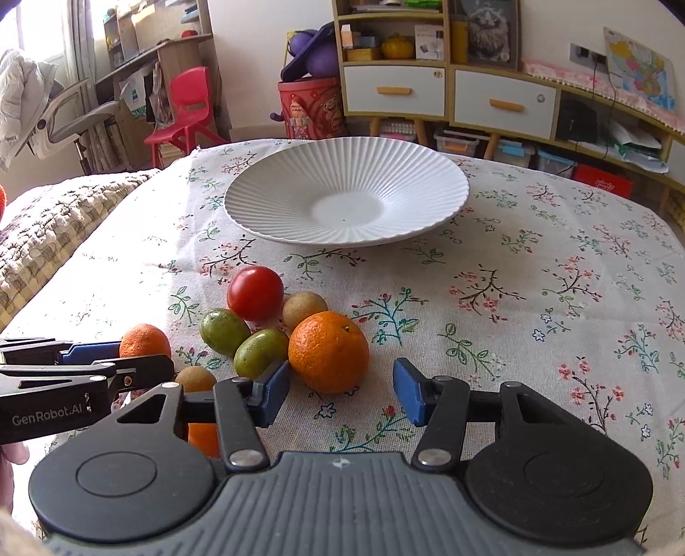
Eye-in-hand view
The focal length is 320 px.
### To touch the big orange at pixel (329, 348) and then the smaller orange at pixel (144, 338), should the gripper travel to the left or right?
left

### If this image were projected onto a thin screen and watched from behind the screen, would the big orange at pixel (329, 348) appear to the right or left of the smaller orange at pixel (144, 338)?
left

